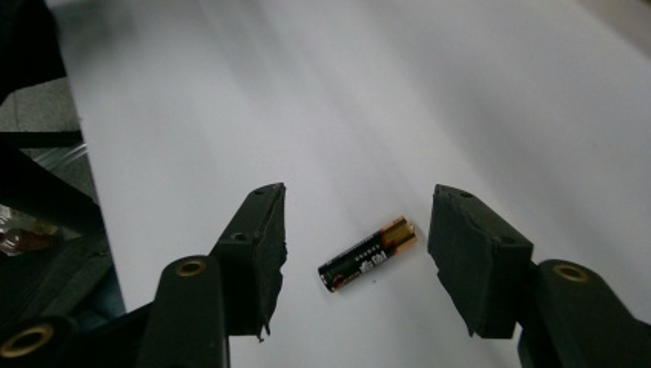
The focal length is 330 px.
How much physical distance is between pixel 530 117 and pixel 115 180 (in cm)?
25.0

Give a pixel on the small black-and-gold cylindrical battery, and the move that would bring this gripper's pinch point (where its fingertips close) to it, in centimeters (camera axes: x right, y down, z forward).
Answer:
(367, 253), offset (1.0, 2.5, 3.9)

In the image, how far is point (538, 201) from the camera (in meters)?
0.153

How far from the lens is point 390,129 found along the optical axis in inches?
7.23

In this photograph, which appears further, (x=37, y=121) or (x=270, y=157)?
(x=37, y=121)

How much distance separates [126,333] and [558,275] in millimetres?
83

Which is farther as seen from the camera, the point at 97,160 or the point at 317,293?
the point at 97,160

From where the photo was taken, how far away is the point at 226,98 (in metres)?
0.220

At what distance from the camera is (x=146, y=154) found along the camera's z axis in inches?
8.72

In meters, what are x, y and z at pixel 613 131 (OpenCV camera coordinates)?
(0.134, -0.025, 0.155)

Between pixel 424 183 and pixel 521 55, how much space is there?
0.088 meters

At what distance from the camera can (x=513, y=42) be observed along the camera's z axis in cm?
18.1

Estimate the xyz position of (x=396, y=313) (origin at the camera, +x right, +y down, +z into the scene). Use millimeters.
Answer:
(33, 60, 154)

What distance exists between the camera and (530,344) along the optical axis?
0.213 feet

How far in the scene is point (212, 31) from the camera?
0.244 meters

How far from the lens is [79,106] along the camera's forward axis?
0.251 m

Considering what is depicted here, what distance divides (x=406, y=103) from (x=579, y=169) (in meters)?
0.088
